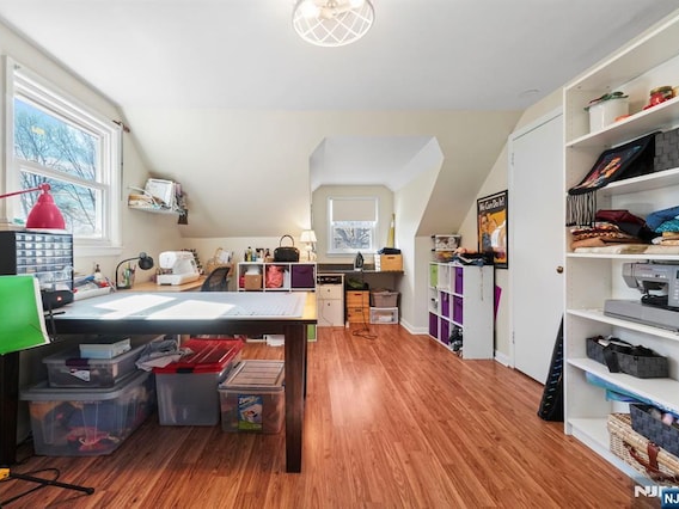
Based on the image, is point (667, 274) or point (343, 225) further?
point (343, 225)

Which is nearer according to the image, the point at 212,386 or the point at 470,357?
the point at 212,386

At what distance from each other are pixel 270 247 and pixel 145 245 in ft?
5.09

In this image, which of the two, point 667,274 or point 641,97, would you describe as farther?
point 641,97

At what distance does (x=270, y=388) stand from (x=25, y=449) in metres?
1.36

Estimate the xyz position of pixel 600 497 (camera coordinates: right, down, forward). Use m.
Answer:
(1.15, 1.08, 1.43)

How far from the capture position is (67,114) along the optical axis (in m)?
2.15

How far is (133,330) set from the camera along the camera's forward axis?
143cm

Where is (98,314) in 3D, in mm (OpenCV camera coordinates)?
(-1209, 303, 1483)

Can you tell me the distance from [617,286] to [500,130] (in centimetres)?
176

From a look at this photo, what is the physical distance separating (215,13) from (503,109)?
248 cm

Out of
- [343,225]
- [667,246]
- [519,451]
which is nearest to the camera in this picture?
[667,246]

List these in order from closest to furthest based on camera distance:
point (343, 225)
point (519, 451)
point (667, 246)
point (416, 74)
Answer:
point (667, 246) < point (519, 451) < point (416, 74) < point (343, 225)

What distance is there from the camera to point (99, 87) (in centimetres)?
232

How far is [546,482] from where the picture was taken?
4.98ft

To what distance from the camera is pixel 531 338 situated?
276 cm

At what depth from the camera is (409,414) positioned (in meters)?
2.11

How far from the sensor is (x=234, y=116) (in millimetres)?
2826

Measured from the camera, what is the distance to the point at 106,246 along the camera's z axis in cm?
243

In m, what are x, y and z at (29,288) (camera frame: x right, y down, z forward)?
(-1.31, 0.14, 1.24)

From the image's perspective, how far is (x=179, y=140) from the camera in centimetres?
297

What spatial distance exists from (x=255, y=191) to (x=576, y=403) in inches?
132

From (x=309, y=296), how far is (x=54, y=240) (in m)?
1.56
